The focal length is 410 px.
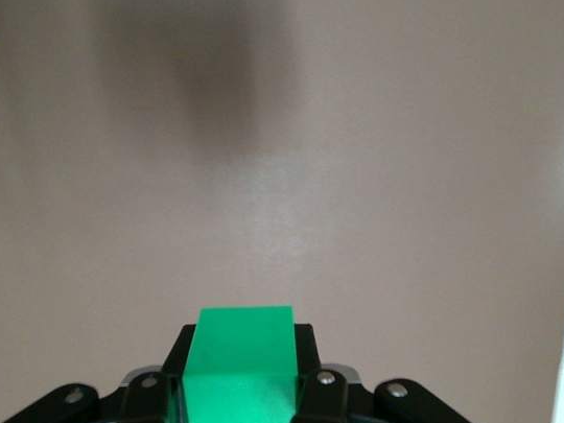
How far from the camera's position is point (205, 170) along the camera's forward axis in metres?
0.32

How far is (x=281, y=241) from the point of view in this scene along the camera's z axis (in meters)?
0.34

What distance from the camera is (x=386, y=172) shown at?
333mm

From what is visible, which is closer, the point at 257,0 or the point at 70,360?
the point at 257,0

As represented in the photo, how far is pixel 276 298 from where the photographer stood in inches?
14.25

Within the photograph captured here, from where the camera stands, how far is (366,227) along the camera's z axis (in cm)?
34.7

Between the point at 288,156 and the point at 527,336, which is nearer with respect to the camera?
the point at 288,156

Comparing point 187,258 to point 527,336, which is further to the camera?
point 527,336

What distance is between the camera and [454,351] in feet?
1.30

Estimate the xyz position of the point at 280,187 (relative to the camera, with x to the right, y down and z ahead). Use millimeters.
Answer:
(-1, -20, 330)

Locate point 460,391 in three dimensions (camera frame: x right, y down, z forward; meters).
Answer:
(0.178, 0.179, 0.410)

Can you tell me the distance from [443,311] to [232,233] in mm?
209

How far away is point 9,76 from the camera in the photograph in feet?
0.94

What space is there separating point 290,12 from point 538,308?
349 mm

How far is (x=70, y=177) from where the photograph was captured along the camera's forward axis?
0.32 meters

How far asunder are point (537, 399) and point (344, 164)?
326 mm

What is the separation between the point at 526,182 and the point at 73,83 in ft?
1.23
